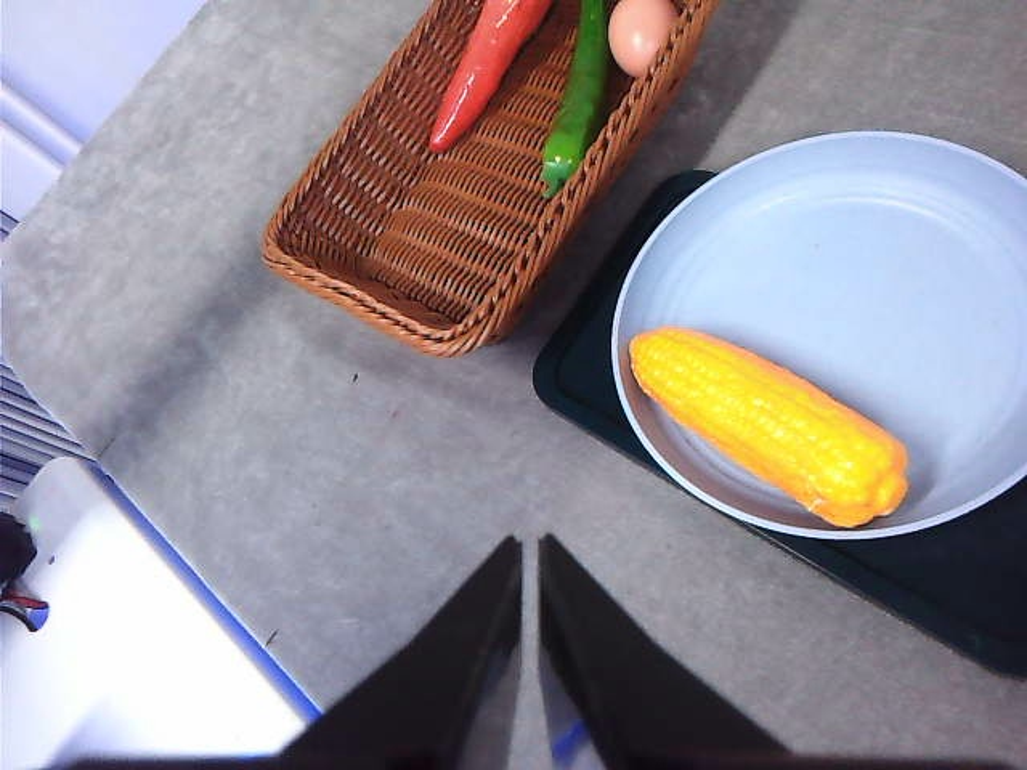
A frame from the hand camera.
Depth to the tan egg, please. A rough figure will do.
about 0.41 m
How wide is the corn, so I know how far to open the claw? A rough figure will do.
about 0.04 m
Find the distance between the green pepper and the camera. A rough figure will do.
about 0.43 m
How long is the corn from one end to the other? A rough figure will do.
about 0.13 m
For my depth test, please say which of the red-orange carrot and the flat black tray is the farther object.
the red-orange carrot
